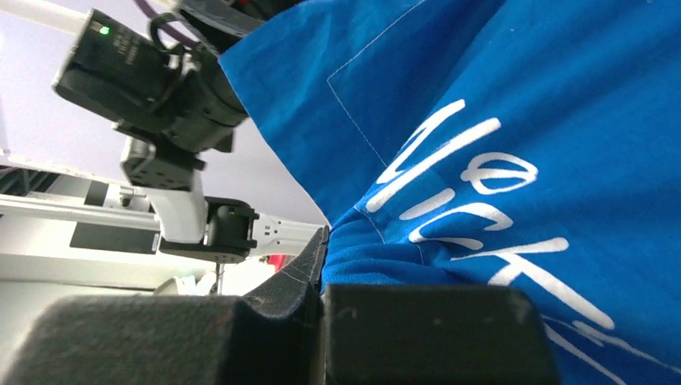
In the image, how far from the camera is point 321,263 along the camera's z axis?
0.327ft

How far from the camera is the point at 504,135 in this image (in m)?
0.137

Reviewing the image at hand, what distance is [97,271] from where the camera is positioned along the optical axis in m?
2.871

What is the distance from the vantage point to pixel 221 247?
0.526m

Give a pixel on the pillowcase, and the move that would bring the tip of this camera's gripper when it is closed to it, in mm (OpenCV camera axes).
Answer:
[481,160], offset (60, -31, -10)

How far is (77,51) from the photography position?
216 millimetres

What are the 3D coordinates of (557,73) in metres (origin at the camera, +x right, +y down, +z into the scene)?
(0.079, -0.044, 0.130)

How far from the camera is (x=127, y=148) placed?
305 millimetres

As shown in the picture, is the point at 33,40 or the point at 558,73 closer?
the point at 558,73

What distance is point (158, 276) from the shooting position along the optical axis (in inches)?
118.15

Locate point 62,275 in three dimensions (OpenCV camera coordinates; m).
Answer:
(-2.337, 0.695, 2.827)

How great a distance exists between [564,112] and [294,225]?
0.500 m

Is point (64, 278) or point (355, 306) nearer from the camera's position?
point (355, 306)

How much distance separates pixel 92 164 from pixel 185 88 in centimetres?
77.4

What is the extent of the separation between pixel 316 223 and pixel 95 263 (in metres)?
2.751

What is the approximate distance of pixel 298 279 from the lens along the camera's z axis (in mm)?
88
